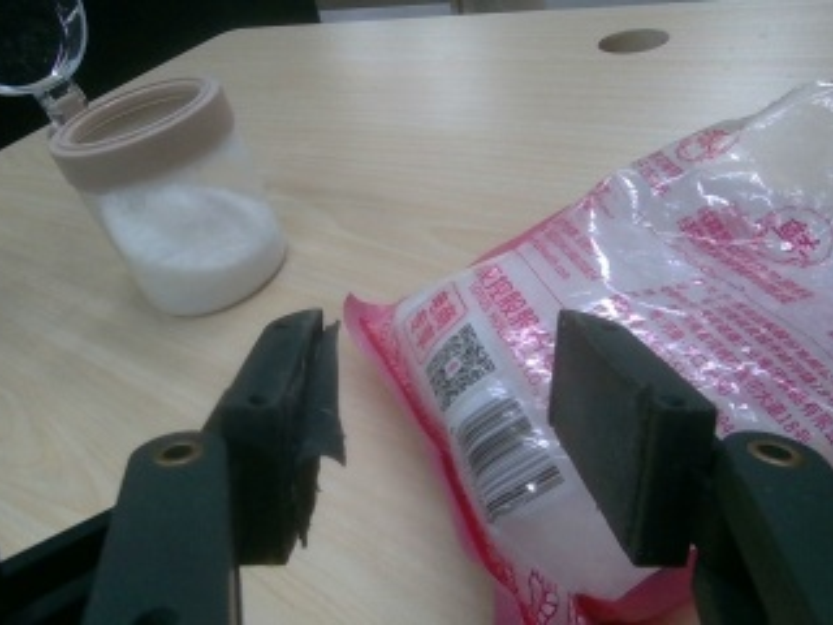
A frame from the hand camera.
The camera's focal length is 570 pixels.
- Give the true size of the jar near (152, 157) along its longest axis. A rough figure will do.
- About 11 cm.
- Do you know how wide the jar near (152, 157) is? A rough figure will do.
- Around 7 cm, I'd say.
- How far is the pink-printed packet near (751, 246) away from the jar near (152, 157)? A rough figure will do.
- My estimate is 22 cm.
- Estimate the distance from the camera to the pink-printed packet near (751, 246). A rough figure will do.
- 16 cm or so.
